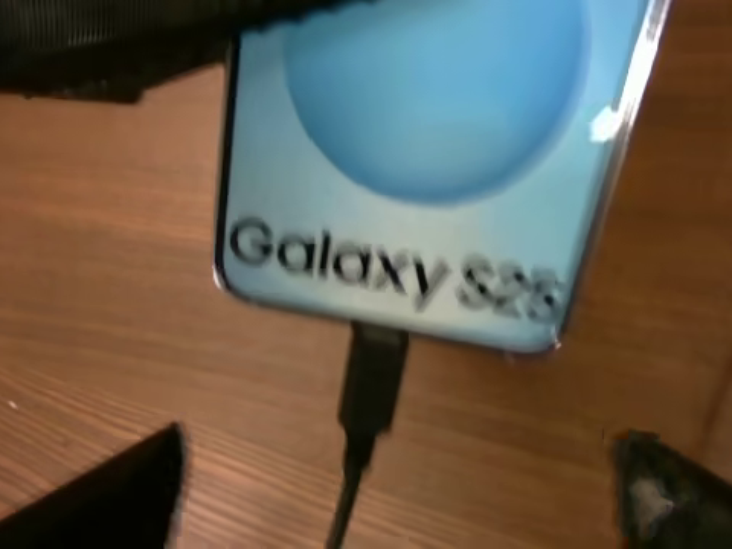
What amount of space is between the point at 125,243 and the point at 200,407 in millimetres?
138

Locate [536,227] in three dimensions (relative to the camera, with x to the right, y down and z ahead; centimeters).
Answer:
(2.9, -0.8, 8.1)

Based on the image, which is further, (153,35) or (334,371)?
(334,371)

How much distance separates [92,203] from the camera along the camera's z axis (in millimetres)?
401

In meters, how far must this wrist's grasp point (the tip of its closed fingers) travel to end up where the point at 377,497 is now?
0.222

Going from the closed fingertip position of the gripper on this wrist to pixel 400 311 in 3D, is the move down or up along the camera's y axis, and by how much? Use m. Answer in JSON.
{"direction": "up", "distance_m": 0.028}

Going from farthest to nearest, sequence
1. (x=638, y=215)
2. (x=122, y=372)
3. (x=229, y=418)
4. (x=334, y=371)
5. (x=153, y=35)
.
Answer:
1. (x=122, y=372)
2. (x=229, y=418)
3. (x=334, y=371)
4. (x=638, y=215)
5. (x=153, y=35)

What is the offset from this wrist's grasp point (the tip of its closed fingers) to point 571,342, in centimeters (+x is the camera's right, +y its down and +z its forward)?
(10.2, 0.2, 16.1)

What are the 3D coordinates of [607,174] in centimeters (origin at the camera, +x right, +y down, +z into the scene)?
(3.8, -1.6, 7.4)

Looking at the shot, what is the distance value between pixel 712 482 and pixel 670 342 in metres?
0.198

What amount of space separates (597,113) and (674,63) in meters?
0.228

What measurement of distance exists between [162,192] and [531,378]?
0.943 ft

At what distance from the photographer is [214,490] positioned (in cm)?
34.1

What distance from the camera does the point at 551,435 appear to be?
25.7 centimetres

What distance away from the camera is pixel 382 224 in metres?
0.086

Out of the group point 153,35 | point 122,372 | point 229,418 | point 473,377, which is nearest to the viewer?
point 153,35

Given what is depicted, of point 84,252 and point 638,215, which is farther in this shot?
point 84,252

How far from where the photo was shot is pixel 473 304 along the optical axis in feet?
0.286

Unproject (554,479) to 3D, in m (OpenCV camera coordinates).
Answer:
(0.100, 0.109, 0.255)

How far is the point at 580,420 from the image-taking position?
0.826ft

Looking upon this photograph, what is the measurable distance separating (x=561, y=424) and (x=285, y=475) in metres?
0.174

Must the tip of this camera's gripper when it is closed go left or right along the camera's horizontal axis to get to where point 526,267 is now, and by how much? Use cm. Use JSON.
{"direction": "right", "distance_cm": 2.0}

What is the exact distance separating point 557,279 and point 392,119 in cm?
3.8

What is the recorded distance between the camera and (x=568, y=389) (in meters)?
0.255

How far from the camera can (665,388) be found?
0.236 meters

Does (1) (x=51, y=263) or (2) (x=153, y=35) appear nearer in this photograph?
(2) (x=153, y=35)

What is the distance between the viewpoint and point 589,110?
0.238 ft
